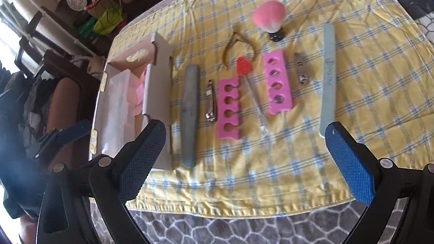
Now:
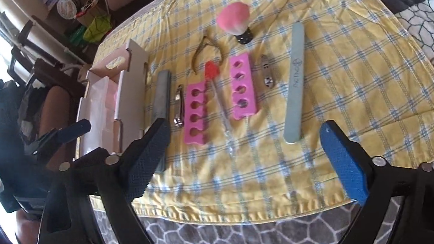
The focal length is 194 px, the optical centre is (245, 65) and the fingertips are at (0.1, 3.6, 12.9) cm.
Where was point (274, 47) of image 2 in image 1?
[306, 46]
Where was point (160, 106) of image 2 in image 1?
[189, 101]
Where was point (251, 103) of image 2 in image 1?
[287, 98]
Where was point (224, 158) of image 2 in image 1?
[260, 153]
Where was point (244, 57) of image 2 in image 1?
[278, 54]
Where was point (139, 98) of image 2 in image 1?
[165, 93]
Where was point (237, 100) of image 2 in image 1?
[273, 96]
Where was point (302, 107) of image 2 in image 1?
[335, 103]
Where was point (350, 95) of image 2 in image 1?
[377, 93]
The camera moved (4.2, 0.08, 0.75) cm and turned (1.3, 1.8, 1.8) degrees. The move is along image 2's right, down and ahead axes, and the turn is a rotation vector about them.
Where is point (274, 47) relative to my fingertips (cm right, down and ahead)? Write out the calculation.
Same point in image 1: (306, 46)
Lens distortion: too large to triangulate
Depth by eye ≈ 28.5 cm
Right of the camera = (x − centre x) × depth ÷ focal length = (274 − 245) × 28.5 ÷ 194 = 4.3 cm
Down from the camera = (y − centre y) × depth ÷ focal length = (47 − 65) × 28.5 ÷ 194 = -2.6 cm
From the fingertips = (right, down, depth) − fingertips = (4.3, -2.6, 28.5) − (0.1, 3.6, 12.9) = (4.2, -6.2, 15.6) cm
Would the fingertips close on that exact spot? no
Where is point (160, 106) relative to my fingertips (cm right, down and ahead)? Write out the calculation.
Same point in image 1: (189, 101)
Lens distortion: too large to triangulate
Depth by eye ≈ 28.7 cm
Right of the camera ≈ -13.9 cm
Down from the camera ≈ 6.7 cm
From the fingertips = (right, down, depth) − fingertips = (-13.9, 6.7, 28.7) − (0.1, 3.6, 12.9) = (-14.0, 3.1, 15.8) cm
Would the fingertips close on that exact spot? no
